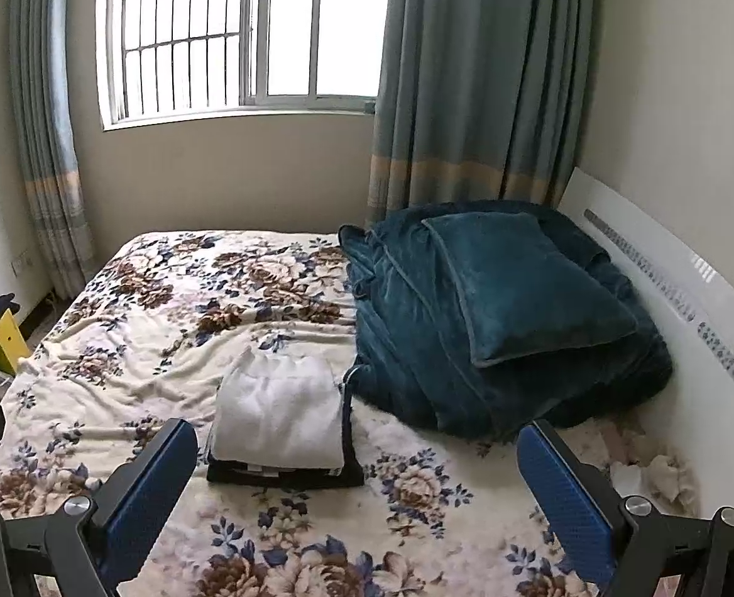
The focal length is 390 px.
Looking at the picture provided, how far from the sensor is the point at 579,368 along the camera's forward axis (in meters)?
0.750

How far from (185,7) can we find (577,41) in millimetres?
1751

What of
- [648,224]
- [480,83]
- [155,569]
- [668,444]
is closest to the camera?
[155,569]

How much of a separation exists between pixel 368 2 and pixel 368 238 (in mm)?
1042

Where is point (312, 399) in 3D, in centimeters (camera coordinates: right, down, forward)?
(-10.2, 19.0, 70.4)

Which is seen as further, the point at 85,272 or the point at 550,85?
the point at 85,272

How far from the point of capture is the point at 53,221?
4.774 feet

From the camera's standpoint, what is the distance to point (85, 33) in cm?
110.1

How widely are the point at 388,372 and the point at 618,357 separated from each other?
54.8cm

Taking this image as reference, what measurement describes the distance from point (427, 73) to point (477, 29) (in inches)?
10.95

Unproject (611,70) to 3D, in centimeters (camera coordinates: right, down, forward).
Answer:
(95.4, -89.0, 107.8)

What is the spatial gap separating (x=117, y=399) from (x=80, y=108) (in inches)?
59.85

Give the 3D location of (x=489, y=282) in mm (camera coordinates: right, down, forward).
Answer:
(288, -38, 874)

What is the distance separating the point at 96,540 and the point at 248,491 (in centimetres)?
69.3

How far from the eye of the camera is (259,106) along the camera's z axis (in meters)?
1.521

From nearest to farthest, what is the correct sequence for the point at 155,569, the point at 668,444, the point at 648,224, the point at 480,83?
1. the point at 155,569
2. the point at 668,444
3. the point at 648,224
4. the point at 480,83

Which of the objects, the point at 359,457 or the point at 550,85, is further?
the point at 550,85

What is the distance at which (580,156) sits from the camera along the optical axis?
1.382m

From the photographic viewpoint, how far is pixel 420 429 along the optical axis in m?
0.818

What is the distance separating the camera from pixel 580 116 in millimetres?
1298

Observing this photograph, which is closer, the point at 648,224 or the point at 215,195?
the point at 648,224

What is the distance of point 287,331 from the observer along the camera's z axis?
1.027 metres

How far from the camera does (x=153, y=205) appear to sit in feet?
5.293
